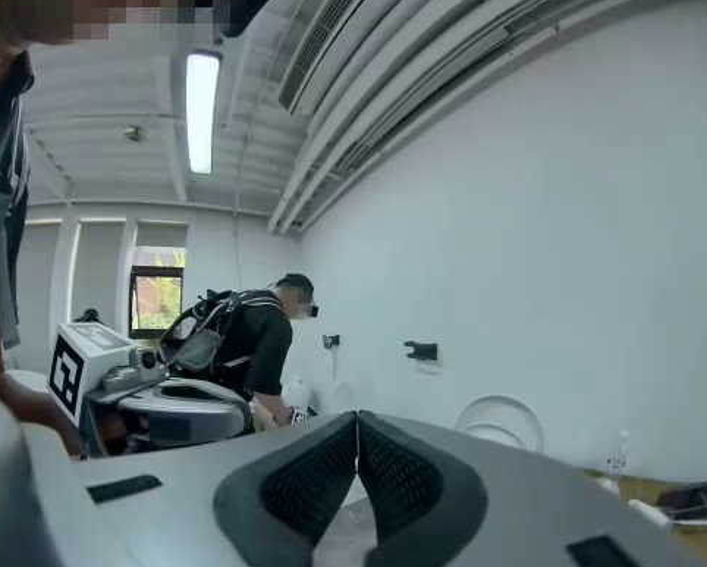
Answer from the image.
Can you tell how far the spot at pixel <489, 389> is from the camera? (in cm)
83.7 cm
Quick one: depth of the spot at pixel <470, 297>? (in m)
0.984 m
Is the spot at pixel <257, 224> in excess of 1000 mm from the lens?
Yep
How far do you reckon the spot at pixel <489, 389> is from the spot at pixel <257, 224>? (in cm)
312.3 cm
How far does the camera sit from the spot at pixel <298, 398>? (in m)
2.155 m
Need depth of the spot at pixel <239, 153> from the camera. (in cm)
190.0 cm
